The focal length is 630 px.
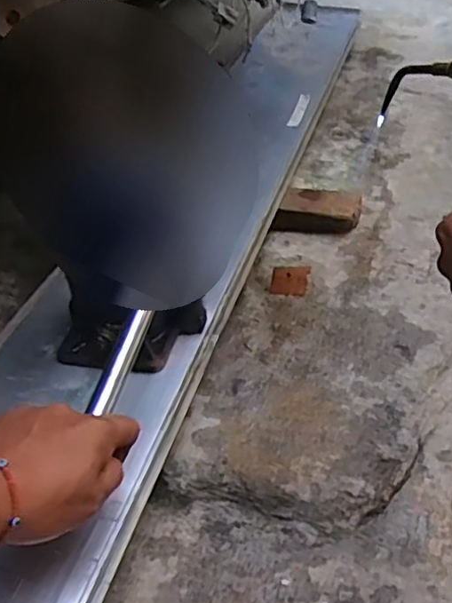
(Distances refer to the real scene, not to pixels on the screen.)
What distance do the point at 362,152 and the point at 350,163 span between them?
4.7cm

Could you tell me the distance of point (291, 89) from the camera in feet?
4.489

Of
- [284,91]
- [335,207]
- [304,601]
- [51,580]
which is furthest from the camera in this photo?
[284,91]

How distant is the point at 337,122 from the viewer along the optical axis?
1176 millimetres

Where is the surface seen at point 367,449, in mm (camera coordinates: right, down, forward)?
(144, 151, 635)

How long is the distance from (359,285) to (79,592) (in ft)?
1.626

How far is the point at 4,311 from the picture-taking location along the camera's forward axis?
34.51 inches

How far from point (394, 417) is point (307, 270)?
0.874ft

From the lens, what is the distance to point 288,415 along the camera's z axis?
2.237ft

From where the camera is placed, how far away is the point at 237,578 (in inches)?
23.59

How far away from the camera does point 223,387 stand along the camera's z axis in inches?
28.40

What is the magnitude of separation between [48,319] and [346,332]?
339 millimetres

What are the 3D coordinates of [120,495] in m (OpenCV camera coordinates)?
(-0.084, 0.158, 0.532)

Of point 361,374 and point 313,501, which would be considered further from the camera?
point 361,374

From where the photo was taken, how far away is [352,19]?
4.740 ft

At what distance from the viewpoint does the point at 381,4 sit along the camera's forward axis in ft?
5.671

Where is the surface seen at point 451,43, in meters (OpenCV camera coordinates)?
(0.543, -0.623, 1.453)

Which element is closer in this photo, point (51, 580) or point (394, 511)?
point (51, 580)

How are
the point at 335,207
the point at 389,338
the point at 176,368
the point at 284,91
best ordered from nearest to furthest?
the point at 176,368
the point at 389,338
the point at 335,207
the point at 284,91

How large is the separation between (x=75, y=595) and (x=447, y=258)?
0.356 meters

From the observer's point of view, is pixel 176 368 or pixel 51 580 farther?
pixel 176 368

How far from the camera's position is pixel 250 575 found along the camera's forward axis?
1.964 ft

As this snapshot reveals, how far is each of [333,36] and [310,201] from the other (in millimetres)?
671
